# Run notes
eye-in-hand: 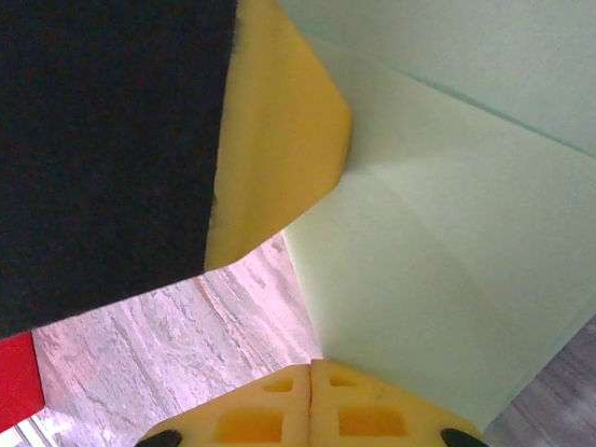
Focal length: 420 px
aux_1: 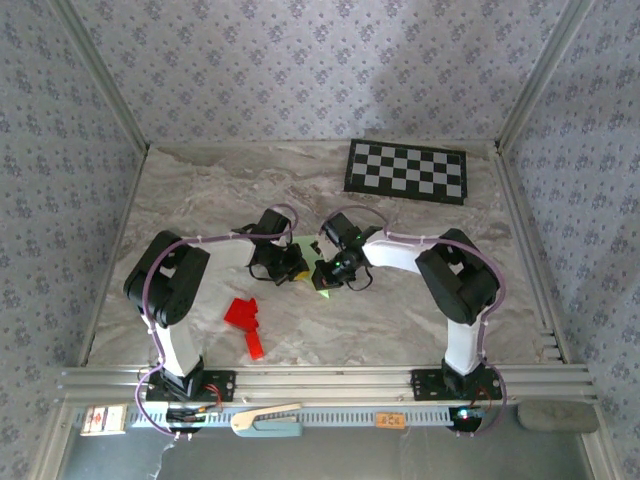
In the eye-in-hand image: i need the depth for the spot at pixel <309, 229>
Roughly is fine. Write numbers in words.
four inches

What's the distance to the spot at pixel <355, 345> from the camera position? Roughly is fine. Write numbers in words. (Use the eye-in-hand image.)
four inches

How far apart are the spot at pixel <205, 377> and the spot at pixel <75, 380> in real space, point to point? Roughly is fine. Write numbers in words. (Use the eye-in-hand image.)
four inches

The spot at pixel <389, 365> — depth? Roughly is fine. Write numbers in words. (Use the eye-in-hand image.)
four inches

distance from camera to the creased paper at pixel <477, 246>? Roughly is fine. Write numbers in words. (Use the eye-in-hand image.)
three inches

